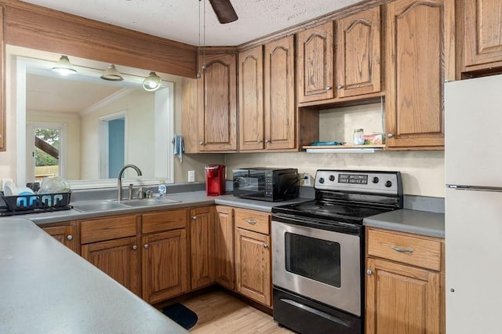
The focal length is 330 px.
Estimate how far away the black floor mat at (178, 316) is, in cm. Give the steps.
Opposite edges: (167, 305), (195, 324)
Actual span ≈ 26.6 cm
Apparent span = sqrt((195 - 167)^2 + (324 - 305)^2) = 34 px
Depth = focal length * actual span / apparent span = 330 * 26.6 / 34 = 258.2 cm
